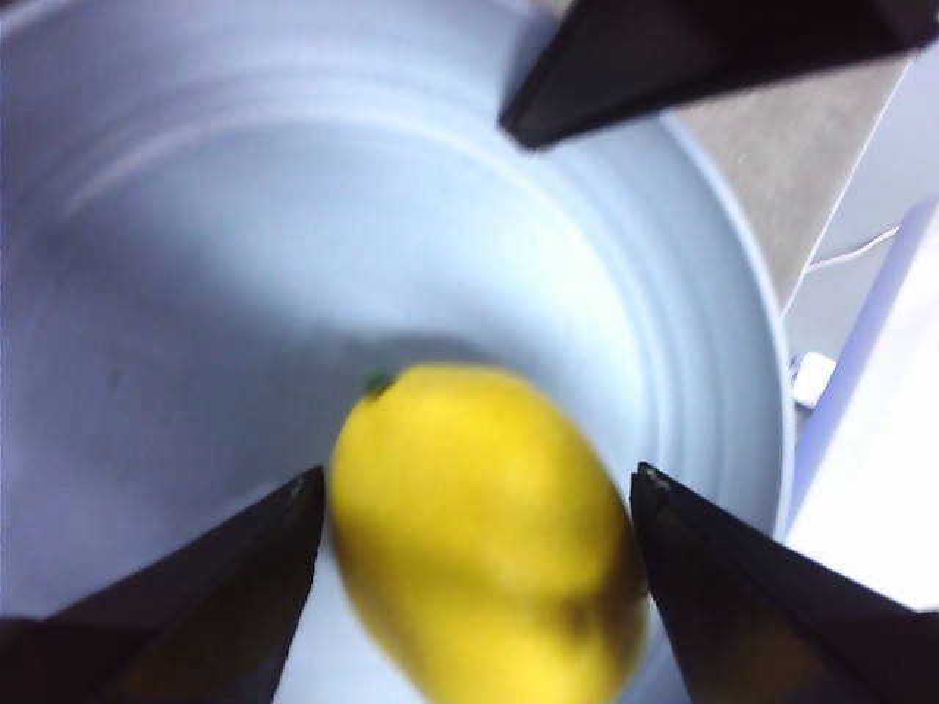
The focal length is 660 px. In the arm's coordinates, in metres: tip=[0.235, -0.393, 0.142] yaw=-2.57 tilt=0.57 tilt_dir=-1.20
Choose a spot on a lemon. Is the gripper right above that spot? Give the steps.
Lemon: at (484, 543)
Where the gripper would land: (480, 487)
Error right in the image: about -0.002 m
Error up in the image: about -0.009 m
Image right, in the arm's axes = (cos(yaw), sin(yaw)) = (cos(-2.57), sin(-2.57)) = (-0.841, -0.541)
Image up, in the arm's axes = (-sin(yaw), cos(yaw)) = (0.541, -0.841)
Move = error right * image right + error up * image up = -0.002 * (-0.841, -0.541) + (-0.009) * (0.541, -0.841) = (-0.003, 0.009) m
New position = tip + move = (0.235, -0.393) + (-0.003, 0.009) = (0.232, -0.384) m
Distance to move = sqrt((-0.003)^2 + 0.009^2) = 0.009 m
Lined up (within 0.02 m)? 0.009 < 0.02, so yes
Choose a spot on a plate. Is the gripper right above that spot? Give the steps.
Plate: at (220, 220)
Where the gripper would land: (480, 487)
Error right in the image: about -0.062 m
Error up in the image: about 0.067 m
Image right, in the arm's axes = (cos(yaw), sin(yaw)) = (cos(-2.57), sin(-2.57)) = (-0.841, -0.541)
Image up, in the arm's axes = (-sin(yaw), cos(yaw)) = (0.541, -0.841)
Move = error right * image right + error up * image up = -0.062 * (-0.841, -0.541) + 0.067 * (0.541, -0.841) = (0.088, -0.023) m
New position = tip + move = (0.235, -0.393) + (0.088, -0.023) = (0.323, -0.416) m
Distance to move = sqrt(0.088^2 + (-0.023)^2) = 0.091 m
Lined up (within 0.02 m)? 0.091 >= 0.02, so no
